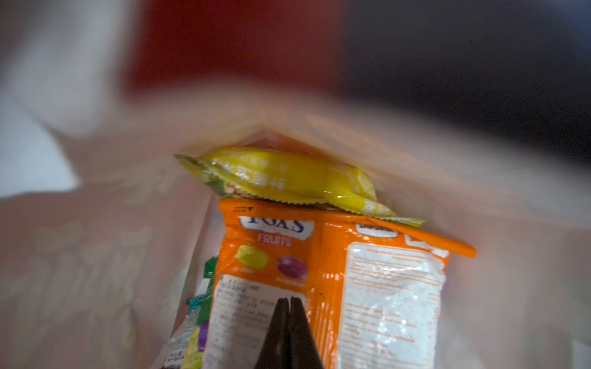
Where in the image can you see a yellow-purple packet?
(198, 343)

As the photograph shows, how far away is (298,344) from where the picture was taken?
0.217 ft

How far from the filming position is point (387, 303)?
0.12m

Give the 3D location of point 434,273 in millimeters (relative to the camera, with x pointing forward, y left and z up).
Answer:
(136, -94, -49)

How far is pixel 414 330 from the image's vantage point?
0.403 feet

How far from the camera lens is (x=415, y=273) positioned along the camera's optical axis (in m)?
0.13

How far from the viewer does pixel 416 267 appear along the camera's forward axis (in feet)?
0.44

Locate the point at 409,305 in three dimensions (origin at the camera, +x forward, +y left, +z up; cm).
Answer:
(12.7, -7.3, -6.4)

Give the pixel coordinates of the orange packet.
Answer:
(319, 265)

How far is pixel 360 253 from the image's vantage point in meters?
0.13

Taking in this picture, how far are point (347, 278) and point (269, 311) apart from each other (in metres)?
0.05

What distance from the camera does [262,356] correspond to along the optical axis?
63 mm

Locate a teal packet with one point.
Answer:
(194,303)

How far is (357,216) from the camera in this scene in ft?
0.42

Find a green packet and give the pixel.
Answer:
(209,274)

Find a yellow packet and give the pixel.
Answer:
[288, 178]
